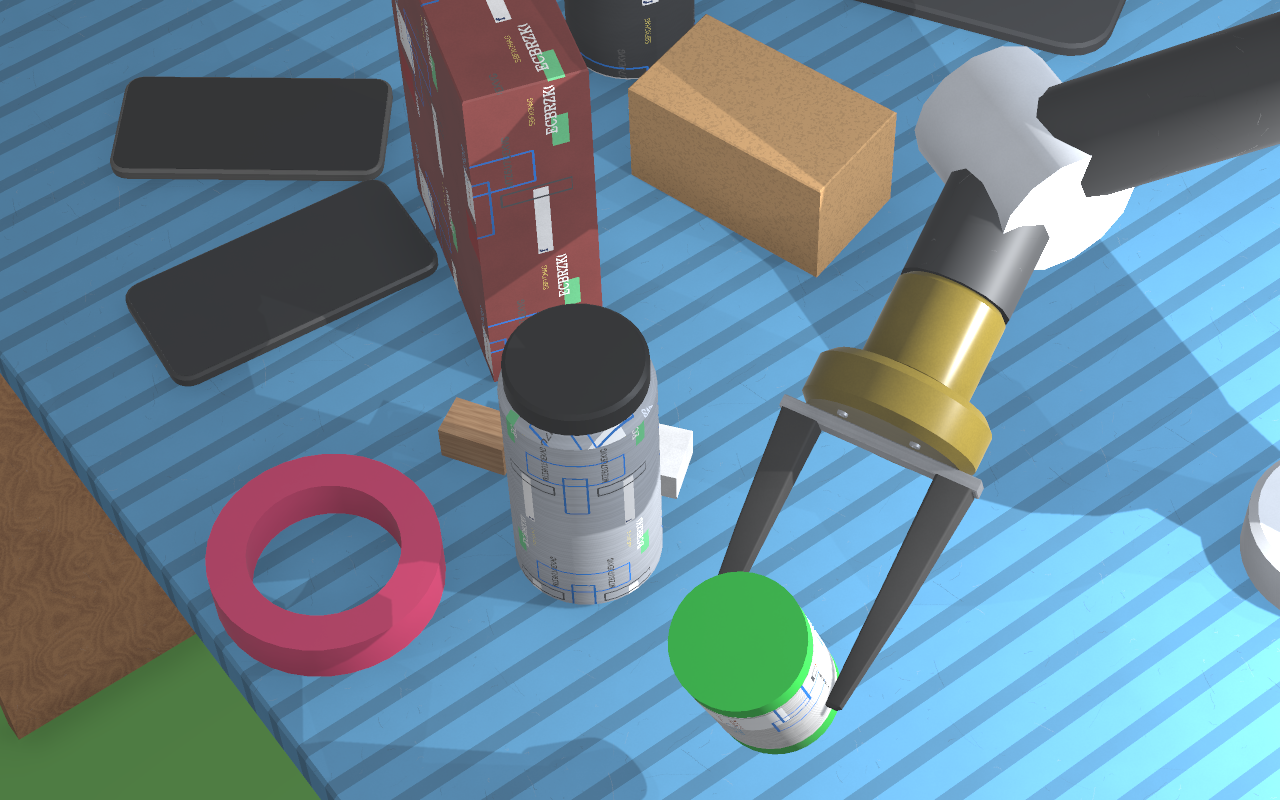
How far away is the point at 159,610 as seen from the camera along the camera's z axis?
7.573ft

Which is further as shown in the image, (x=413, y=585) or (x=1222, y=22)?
(x=1222, y=22)

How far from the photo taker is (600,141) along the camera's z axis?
4.780 ft

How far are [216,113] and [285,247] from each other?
11.1 centimetres

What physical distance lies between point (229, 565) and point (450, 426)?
0.437ft

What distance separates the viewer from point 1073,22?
4.888ft

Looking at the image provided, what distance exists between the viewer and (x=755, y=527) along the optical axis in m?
1.11

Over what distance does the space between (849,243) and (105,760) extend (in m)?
1.13

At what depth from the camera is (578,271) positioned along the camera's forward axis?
1309 millimetres

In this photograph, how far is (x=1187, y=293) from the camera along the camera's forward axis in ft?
4.53

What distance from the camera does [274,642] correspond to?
4.053 feet

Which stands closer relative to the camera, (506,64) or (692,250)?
(506,64)

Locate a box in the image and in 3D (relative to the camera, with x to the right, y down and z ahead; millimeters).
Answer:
(761, 144), at (63, -133, 1358)

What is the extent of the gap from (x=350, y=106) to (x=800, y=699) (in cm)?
56.0

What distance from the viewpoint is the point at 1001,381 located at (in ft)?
4.42

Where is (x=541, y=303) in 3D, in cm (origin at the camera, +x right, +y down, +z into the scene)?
(-5.0, -4.9, 131.9)

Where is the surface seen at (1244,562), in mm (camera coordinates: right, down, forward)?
(295, 79, 1269)

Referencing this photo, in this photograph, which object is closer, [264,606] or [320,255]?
[264,606]
